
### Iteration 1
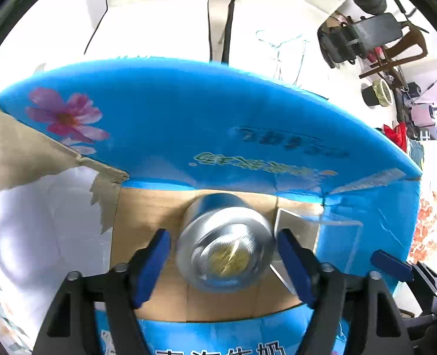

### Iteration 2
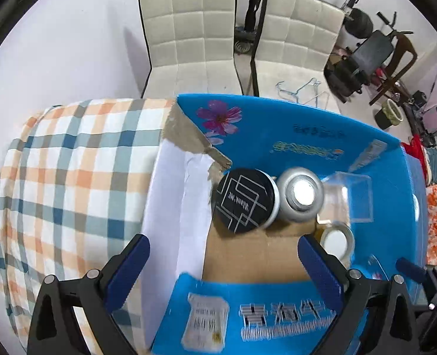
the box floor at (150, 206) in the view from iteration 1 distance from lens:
16 cm
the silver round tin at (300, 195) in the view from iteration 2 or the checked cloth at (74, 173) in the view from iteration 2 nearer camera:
The silver round tin

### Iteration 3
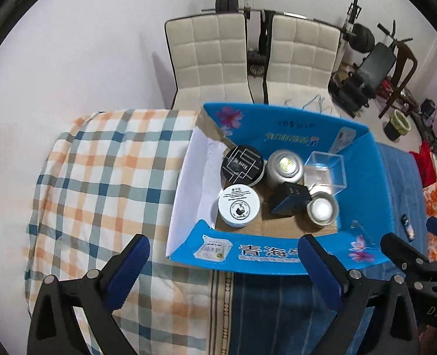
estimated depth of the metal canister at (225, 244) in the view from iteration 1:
12 cm
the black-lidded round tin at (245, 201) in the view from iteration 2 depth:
20 cm
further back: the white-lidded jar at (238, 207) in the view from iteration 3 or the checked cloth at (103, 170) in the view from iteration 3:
The checked cloth
